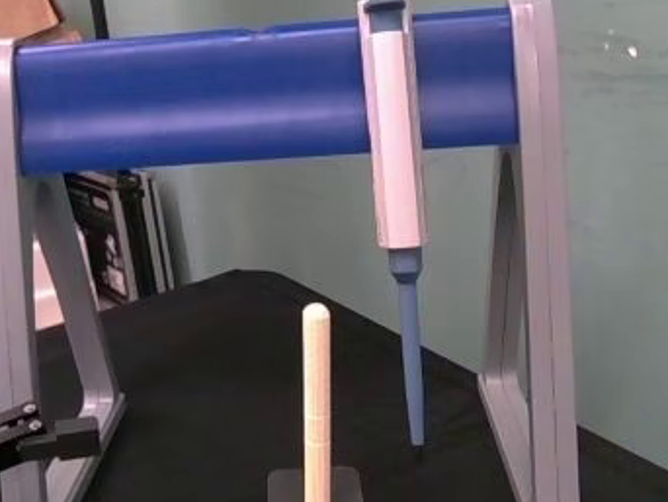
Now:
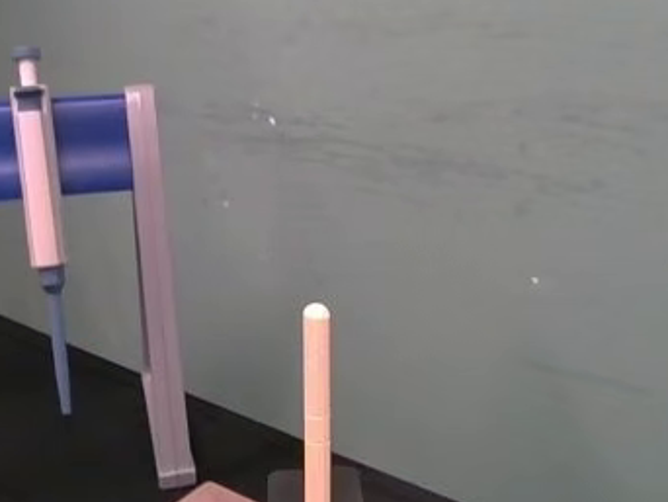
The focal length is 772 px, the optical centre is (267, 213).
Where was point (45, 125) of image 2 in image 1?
[407, 51]
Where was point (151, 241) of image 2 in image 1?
[541, 216]
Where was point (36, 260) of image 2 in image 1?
[388, 239]
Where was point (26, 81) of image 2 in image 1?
out of view
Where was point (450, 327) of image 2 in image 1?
out of view
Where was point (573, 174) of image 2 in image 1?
out of view
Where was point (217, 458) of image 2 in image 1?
out of view
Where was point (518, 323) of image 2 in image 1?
out of view
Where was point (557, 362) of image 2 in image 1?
out of view
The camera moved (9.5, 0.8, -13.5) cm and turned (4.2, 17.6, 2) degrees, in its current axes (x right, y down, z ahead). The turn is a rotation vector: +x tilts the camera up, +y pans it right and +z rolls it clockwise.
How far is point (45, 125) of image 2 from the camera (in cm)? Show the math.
Match in image 1: (407, 51)
Lens distortion: small
Without the rotation = (407, 51) rotated by (-4.2, -17.6, -2) degrees = (163, 110)
Shift in x = 163 - 45 = 118 px
Pixels from centre = 163 - 267 = -104 px
Depth = (focal length · move right - pixels from centre · move ahead) / shift = (772 · 9.5 - (-104) · (-13.5)) / 118 = (7334 - 1404) / 118 = 5930 / 118 = 50.3 cm
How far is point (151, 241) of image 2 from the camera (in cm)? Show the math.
Match in image 1: (541, 216)
Lens distortion: small
Without the rotation = (541, 216) rotated by (-4.2, -17.6, -2) degrees = (294, 266)
Shift in x = 294 - 151 = 143 px
Pixels from centre = 294 - 267 = 27 px
Depth = (focal length · move right - pixels from centre · move ahead) / shift = (772 · 9.5 - 27 · (-13.5)) / 143 = (7334 - (-364.5)) / 143 = 7698.5 / 143 = 53.8 cm
